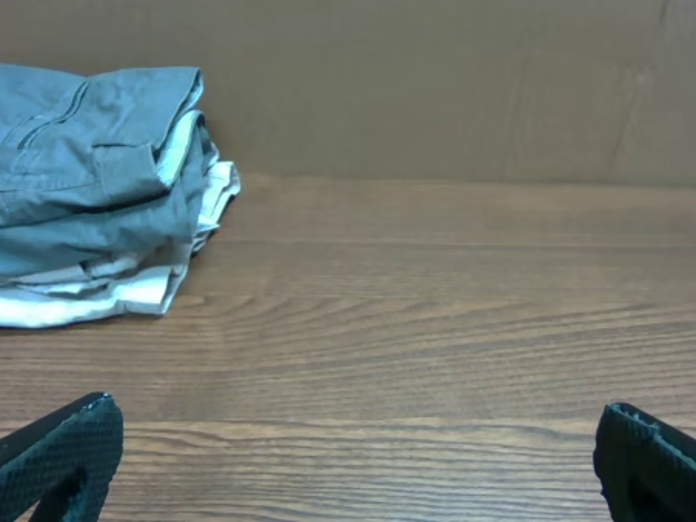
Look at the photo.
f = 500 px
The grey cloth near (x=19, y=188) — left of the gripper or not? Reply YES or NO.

YES

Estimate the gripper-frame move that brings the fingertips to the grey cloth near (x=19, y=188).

left: 22.8 cm; down: 3.9 cm; forward: 24.2 cm

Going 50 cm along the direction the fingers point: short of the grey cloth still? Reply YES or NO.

NO

